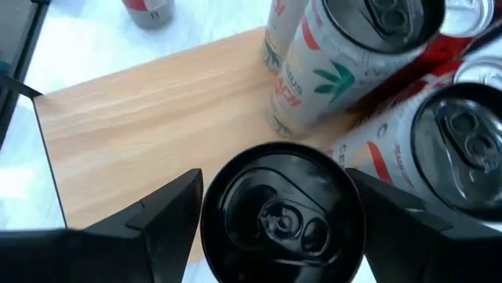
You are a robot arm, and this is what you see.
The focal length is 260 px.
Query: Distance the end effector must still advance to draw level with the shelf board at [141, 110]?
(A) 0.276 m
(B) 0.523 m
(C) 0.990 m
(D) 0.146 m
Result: D
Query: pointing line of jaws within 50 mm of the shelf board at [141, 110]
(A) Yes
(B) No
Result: B
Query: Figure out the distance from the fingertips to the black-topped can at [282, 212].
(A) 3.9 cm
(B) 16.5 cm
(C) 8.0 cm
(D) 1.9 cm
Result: D
